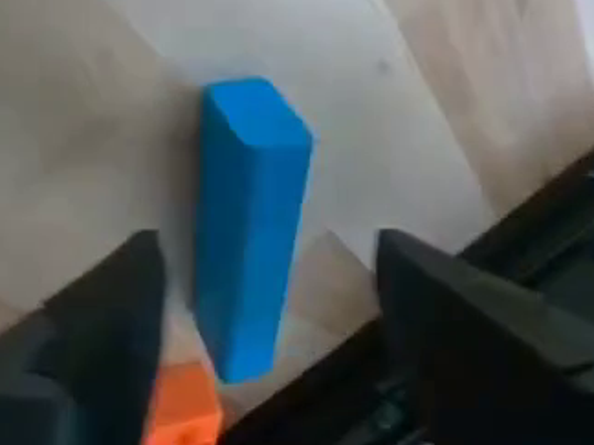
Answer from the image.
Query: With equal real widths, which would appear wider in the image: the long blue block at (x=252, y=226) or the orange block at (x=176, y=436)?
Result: the long blue block
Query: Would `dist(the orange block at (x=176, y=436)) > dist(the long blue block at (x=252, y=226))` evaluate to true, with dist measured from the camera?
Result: yes
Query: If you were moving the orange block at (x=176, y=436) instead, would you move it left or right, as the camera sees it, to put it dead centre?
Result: right
